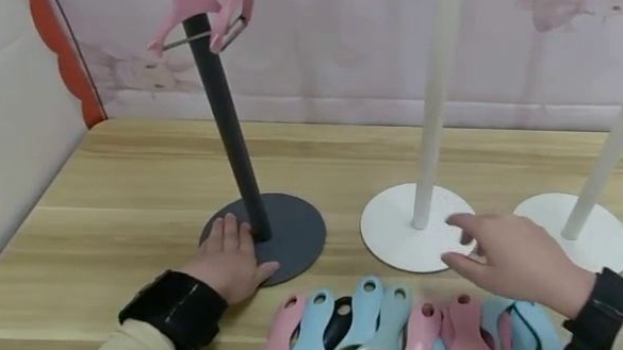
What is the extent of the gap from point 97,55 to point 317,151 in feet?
1.029

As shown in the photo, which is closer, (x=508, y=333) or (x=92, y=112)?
(x=508, y=333)

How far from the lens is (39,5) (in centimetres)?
64.6

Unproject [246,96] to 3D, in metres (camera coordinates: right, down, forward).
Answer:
(-0.087, -0.120, 0.725)

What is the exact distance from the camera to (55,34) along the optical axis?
67.6cm

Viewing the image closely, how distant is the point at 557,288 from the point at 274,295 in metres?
0.291

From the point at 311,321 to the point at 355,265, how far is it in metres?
0.088

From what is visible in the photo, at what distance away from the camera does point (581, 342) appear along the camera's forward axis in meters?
0.353

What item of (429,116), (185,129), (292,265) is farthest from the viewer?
(185,129)

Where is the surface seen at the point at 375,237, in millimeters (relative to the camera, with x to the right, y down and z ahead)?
(74, 78, 586)

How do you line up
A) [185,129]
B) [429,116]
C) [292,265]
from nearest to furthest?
[429,116] < [292,265] < [185,129]

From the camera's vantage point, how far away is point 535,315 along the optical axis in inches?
19.19

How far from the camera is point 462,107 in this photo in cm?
70.3

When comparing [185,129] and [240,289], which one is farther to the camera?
[185,129]

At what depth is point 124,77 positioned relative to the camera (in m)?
0.737

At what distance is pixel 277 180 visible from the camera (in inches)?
26.01

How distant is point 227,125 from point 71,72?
1.188 ft

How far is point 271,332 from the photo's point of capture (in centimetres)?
50.1

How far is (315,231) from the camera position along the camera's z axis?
0.598 metres

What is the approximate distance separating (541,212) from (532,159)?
13.6 cm

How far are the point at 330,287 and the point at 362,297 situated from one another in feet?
0.117

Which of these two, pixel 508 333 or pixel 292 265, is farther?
pixel 292 265

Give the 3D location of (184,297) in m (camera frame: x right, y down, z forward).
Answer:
(-0.098, 0.107, 0.435)
